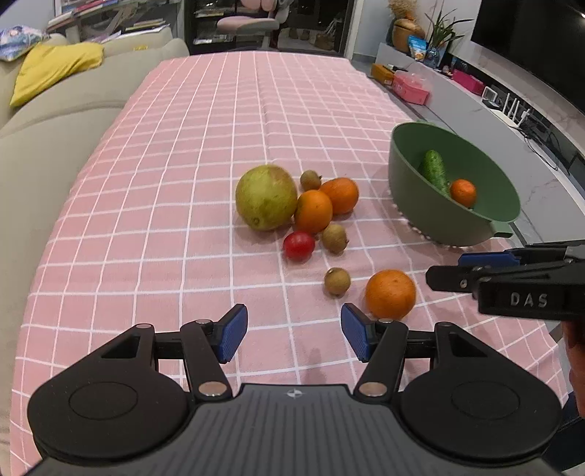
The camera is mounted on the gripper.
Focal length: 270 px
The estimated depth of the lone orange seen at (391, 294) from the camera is 0.22 m.
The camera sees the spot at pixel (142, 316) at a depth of 0.21 m.
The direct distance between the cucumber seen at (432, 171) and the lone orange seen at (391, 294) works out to 0.21 m.
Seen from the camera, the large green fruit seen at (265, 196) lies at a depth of 0.24 m.
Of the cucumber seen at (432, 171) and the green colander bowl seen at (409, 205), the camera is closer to the green colander bowl.
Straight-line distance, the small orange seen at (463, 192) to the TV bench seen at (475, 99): 1.62 m.
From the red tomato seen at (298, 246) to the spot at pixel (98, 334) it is 0.21 m.
